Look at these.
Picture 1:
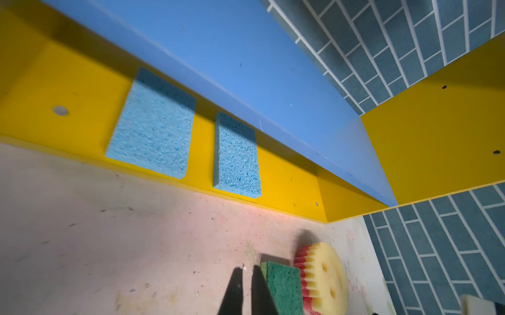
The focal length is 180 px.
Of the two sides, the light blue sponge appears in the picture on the left.
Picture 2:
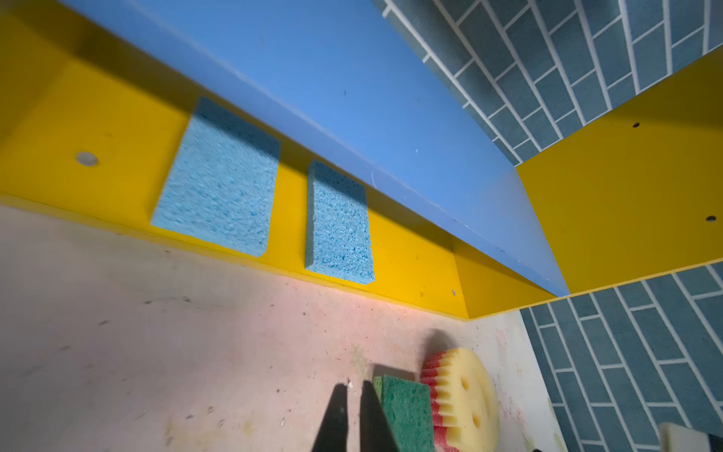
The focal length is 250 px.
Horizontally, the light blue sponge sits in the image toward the left.
